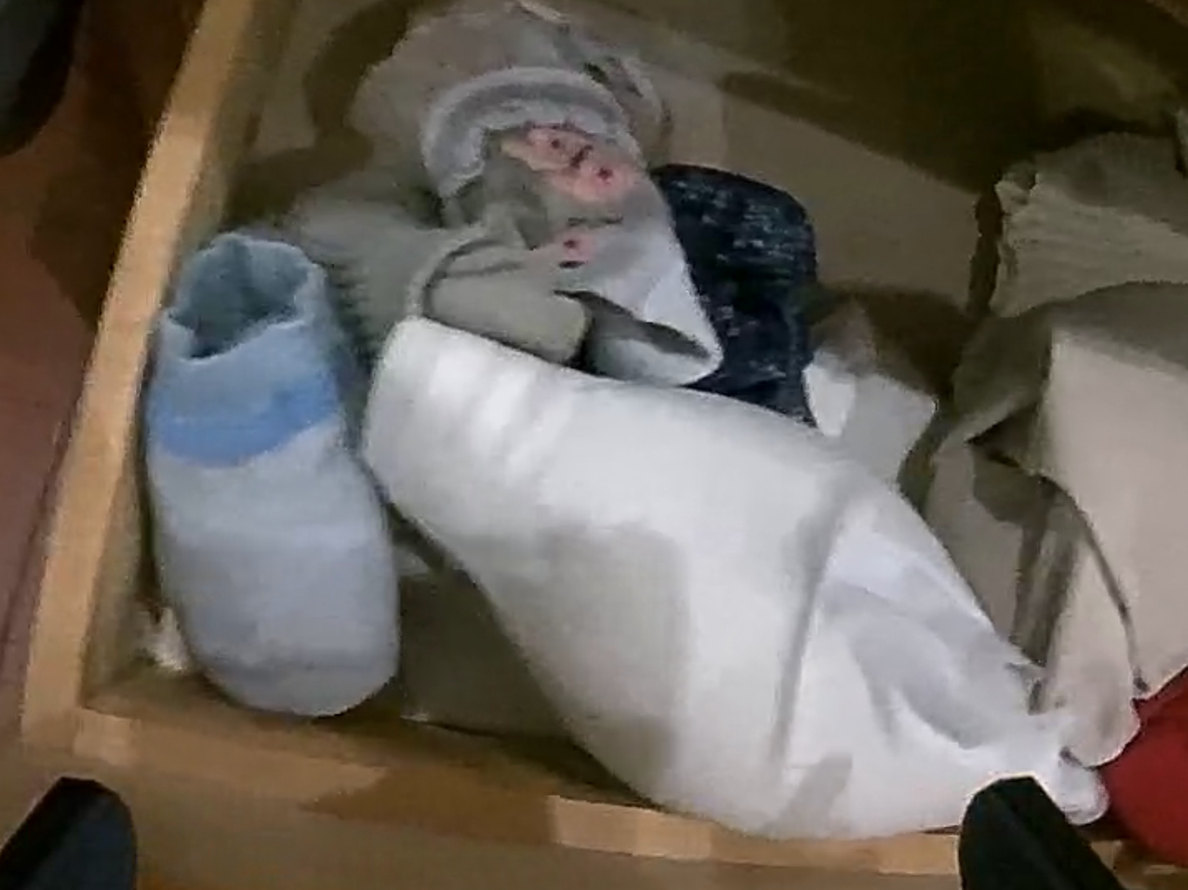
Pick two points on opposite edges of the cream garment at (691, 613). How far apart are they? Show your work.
Actual size ~ 7.0 cm
Opposite edges: (560, 715), (870, 477)
Apparent size = sqrt((870 - 560)**2 + (715 - 477)**2) = 391 px
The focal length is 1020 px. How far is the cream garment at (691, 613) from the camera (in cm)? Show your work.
Distance from the camera = focal length * actual size / apparent size = 1020 * 7.0 / 391 = 18.3 cm
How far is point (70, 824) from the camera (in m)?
0.09
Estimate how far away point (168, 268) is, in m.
0.18
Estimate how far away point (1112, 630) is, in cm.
18.8
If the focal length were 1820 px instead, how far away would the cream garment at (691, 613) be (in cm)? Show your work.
Distance from the camera = focal length * actual size / apparent size = 1820 * 7.0 / 391 = 32.6 cm
